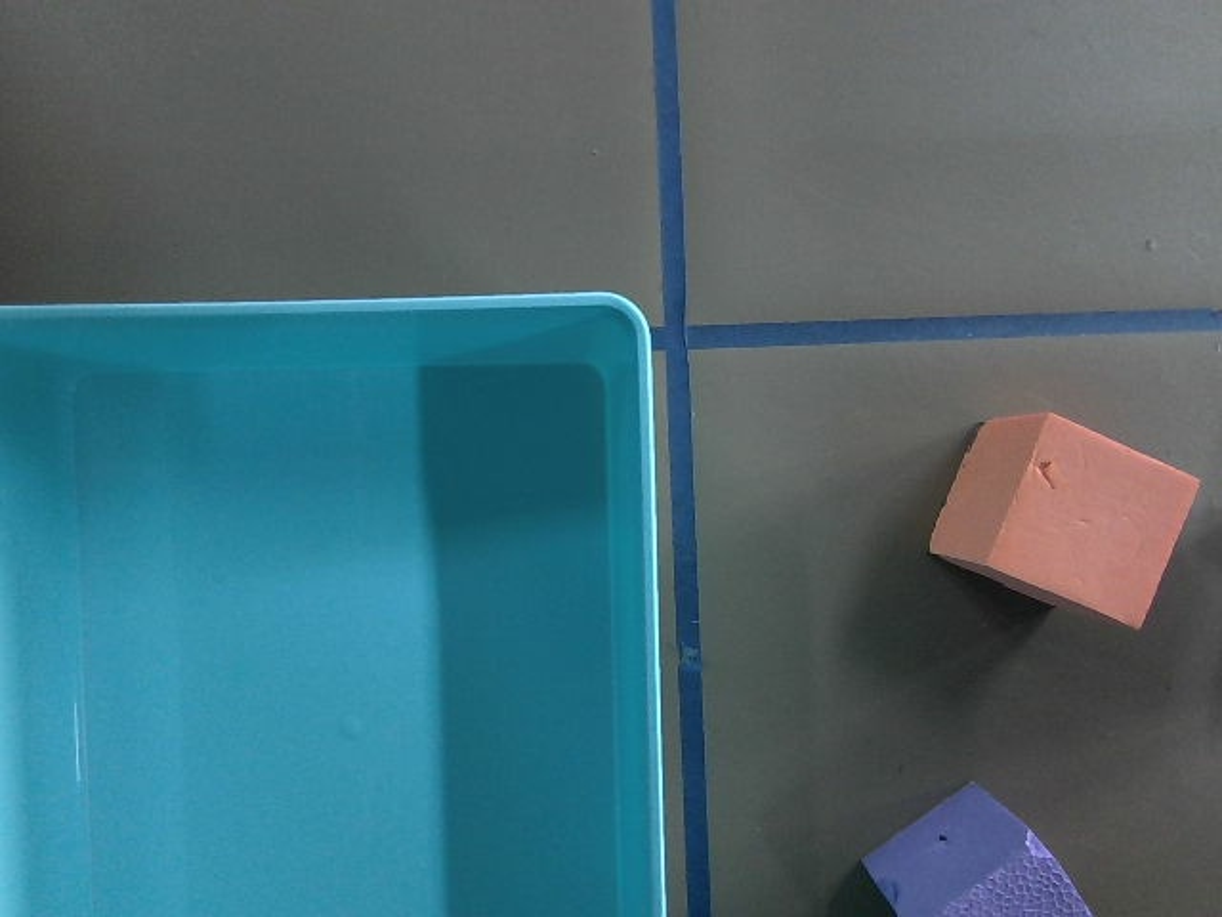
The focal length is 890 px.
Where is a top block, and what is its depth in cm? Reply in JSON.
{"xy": [1062, 514], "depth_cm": 32.4}
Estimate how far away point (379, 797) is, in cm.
37.2
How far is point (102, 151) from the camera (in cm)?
36.8
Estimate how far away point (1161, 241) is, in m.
0.38
